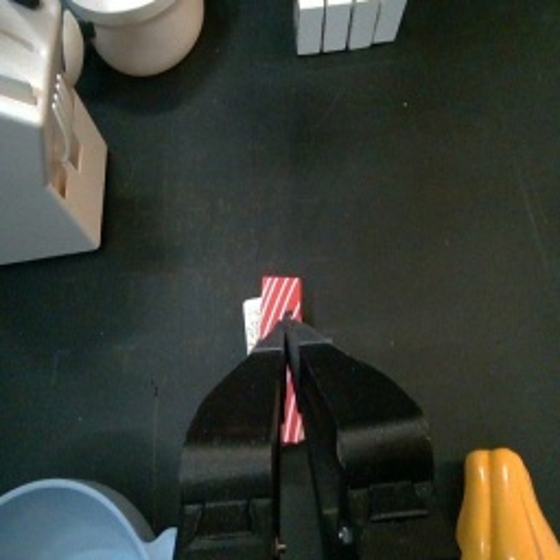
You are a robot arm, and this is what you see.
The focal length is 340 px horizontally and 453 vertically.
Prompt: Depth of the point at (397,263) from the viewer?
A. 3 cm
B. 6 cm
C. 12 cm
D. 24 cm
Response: D. 24 cm

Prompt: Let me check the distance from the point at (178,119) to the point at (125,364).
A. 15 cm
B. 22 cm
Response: A. 15 cm

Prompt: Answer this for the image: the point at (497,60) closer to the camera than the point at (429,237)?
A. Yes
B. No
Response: B. No

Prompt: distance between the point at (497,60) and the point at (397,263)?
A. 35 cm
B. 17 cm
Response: B. 17 cm

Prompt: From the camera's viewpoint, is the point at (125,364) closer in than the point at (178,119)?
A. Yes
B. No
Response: A. Yes

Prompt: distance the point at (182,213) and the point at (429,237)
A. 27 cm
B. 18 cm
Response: B. 18 cm

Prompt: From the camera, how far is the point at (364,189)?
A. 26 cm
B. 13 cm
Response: A. 26 cm

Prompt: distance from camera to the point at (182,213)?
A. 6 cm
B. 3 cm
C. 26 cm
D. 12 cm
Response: C. 26 cm

